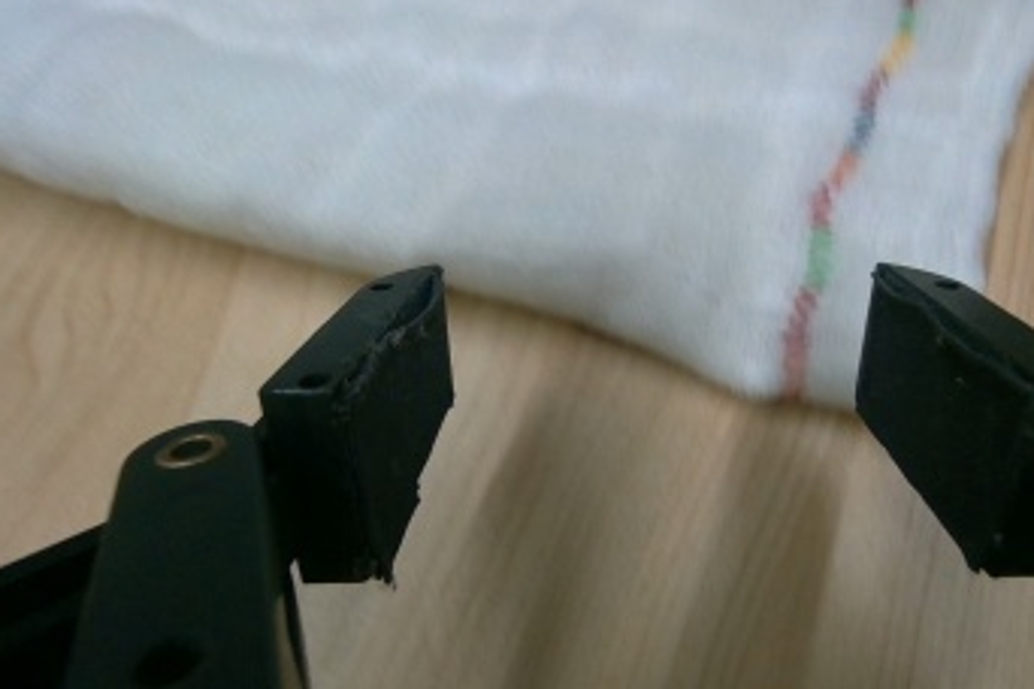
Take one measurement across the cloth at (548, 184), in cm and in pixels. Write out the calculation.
Physical size ≈ 21.0 cm
Edge pixels: (43, 184), (996, 184)
Size in the image = 996 - 43 = 953 px
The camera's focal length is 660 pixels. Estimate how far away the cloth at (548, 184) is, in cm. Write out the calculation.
Distance = focal length * physical size / size in the image = 660 * 21.0 / 953 = 14.5 cm
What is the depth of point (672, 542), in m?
0.113
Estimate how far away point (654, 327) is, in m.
0.129
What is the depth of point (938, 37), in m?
0.158
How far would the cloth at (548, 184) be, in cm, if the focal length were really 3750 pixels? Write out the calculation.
Distance = focal length * physical size / size in the image = 3750 * 21.0 / 953 = 82.6 cm
